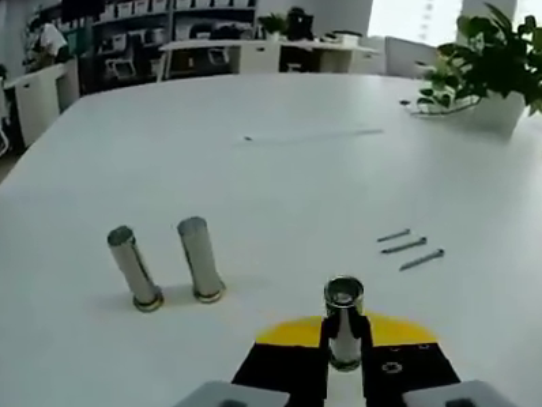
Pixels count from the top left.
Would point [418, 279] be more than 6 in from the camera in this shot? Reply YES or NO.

YES.

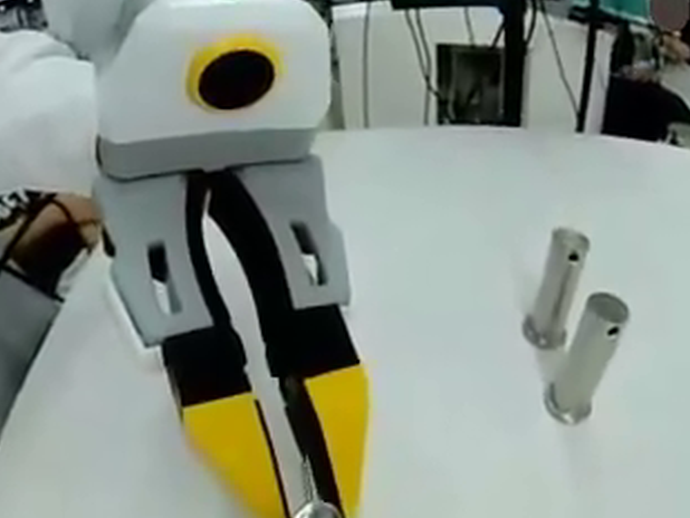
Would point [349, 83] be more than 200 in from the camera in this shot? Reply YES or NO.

NO.

